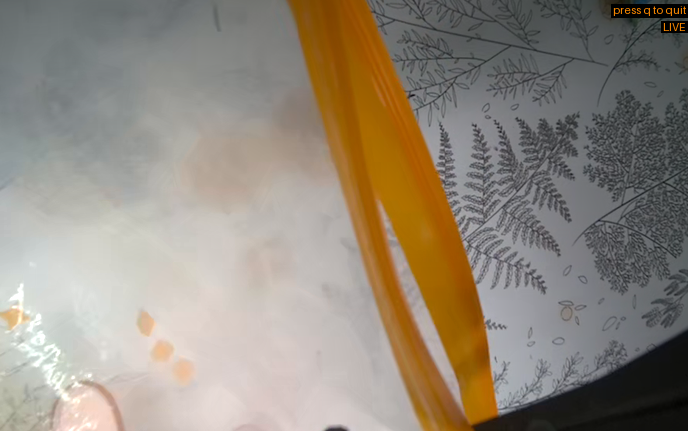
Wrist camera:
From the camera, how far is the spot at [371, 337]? 243 millimetres
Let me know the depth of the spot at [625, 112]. 269 millimetres
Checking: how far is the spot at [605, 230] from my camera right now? 275 millimetres
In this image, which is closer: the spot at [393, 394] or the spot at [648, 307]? the spot at [393, 394]
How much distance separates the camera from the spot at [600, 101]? 264 millimetres
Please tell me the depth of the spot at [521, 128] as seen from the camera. 252 millimetres
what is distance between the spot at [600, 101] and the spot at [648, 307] 118 millimetres
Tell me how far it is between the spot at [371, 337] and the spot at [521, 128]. 119 millimetres
